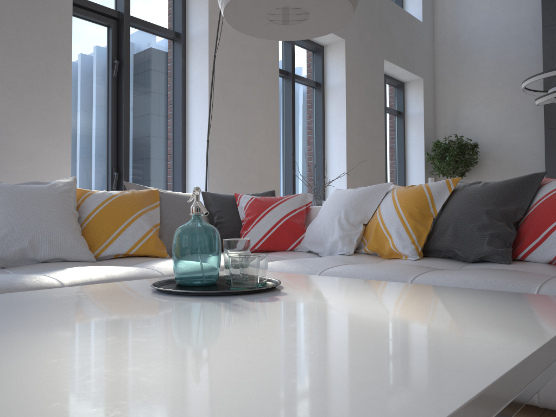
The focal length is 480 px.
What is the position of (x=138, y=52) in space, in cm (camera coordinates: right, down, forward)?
(-131, -146, 450)

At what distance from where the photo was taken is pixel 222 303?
3.23 ft

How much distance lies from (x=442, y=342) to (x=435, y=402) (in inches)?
9.2

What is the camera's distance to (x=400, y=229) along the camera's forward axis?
2367 millimetres

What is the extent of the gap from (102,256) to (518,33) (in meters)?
7.43

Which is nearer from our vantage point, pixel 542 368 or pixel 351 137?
pixel 542 368

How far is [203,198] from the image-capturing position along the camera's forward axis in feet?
10.9

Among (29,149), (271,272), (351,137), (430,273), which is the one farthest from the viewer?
(351,137)

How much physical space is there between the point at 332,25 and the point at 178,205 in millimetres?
1376

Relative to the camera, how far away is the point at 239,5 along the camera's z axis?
1.88m

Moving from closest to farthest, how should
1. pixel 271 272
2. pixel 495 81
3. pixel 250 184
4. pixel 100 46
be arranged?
1. pixel 271 272
2. pixel 100 46
3. pixel 250 184
4. pixel 495 81

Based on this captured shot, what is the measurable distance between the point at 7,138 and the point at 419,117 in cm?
644

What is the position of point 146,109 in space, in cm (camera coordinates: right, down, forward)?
(-124, -93, 455)

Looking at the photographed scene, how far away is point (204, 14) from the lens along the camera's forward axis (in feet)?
15.0

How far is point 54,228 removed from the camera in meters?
2.22

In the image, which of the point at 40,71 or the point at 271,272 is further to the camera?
the point at 40,71

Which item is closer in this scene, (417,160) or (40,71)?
(40,71)

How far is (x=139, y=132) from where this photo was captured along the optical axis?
4490mm

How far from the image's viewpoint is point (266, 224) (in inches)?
117

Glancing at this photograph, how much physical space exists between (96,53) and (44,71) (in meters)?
0.88

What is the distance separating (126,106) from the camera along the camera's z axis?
4.26 m

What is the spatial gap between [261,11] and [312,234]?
1.33 metres

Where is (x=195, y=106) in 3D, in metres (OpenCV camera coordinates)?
(-0.80, -0.99, 4.65)
